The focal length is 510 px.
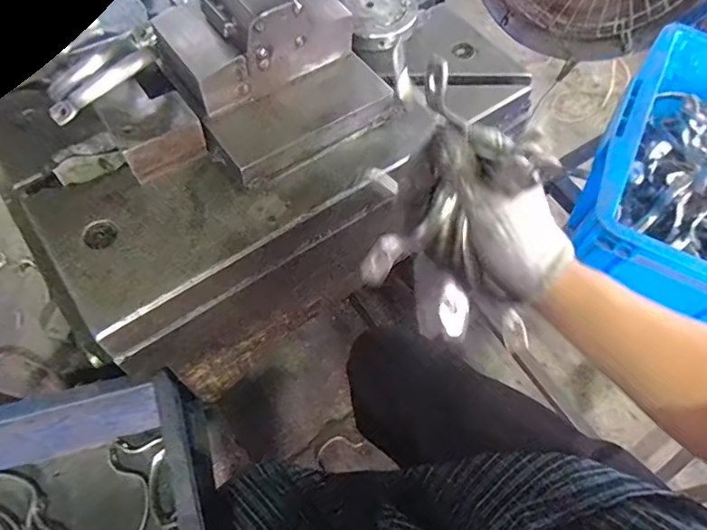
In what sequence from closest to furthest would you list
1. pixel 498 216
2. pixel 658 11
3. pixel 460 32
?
pixel 498 216
pixel 460 32
pixel 658 11

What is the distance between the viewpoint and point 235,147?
15.59 inches

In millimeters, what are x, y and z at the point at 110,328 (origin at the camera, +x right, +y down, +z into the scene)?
(-165, 43, 349)

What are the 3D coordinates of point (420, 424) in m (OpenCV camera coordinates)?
(0.066, 0.156, 0.502)

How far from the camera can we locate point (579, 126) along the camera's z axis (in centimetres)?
149.8

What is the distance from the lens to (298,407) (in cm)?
109.0

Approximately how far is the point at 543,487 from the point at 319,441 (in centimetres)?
70.4

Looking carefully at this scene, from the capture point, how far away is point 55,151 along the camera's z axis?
1.370 ft

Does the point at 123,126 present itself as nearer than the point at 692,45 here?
Yes

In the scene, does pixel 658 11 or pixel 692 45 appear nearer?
pixel 692 45

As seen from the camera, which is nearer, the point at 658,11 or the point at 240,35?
the point at 240,35

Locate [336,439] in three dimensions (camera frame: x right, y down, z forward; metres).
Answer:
(-0.035, 0.359, 1.060)

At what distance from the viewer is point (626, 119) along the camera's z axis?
22.33 inches

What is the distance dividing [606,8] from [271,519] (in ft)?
3.061

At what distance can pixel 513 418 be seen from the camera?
492 millimetres

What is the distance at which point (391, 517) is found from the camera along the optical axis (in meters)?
0.452

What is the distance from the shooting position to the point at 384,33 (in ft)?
1.597

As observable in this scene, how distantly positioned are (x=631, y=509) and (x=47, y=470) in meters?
0.564

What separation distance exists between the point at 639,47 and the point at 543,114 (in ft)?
1.990

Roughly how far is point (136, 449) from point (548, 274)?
48.8 centimetres

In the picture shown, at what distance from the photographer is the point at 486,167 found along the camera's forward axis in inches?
11.65

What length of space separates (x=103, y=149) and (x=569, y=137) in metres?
1.399

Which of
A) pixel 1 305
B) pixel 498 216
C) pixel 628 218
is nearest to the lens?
pixel 498 216
